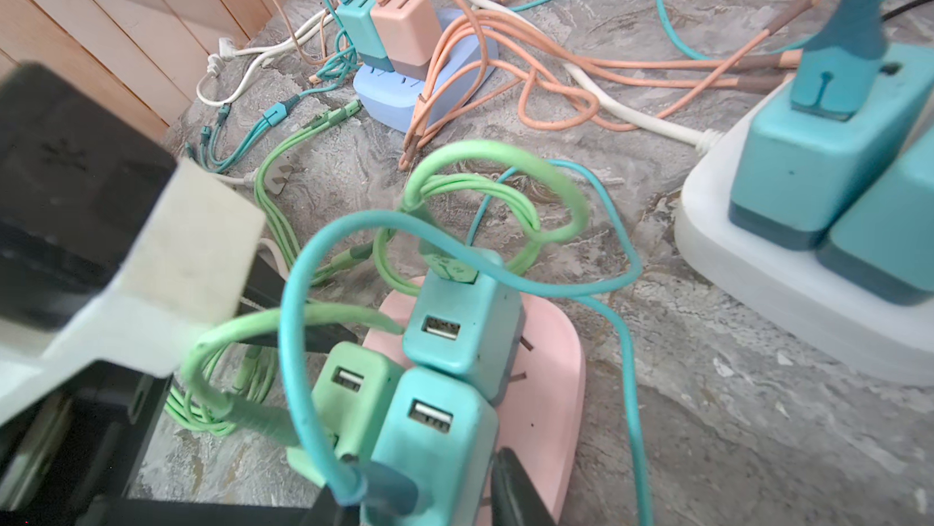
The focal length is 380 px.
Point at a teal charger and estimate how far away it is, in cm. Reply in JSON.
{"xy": [441, 425], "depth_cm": 10.3}
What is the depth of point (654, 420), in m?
0.148
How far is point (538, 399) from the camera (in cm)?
14.1
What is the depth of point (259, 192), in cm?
31.4
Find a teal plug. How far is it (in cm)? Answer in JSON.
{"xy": [463, 332], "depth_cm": 11.6}
